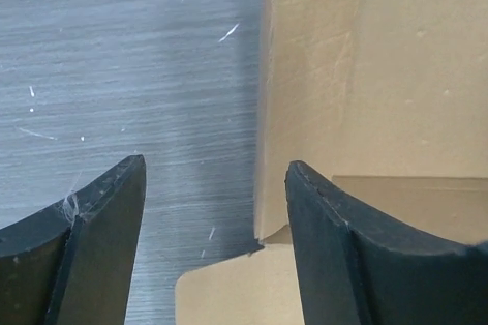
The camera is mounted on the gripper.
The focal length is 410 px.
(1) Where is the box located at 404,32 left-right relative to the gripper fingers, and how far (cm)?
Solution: The horizontal offset in the image from the tool tip to the box located at 404,32 is 10.9 cm to the right.
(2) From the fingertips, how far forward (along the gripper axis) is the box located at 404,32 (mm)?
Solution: Only counting the approach direction, the box located at 404,32 is forward of the fingertip plane by 104 mm.
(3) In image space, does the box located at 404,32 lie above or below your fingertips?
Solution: In the photo, the box located at 404,32 is above the fingertips.
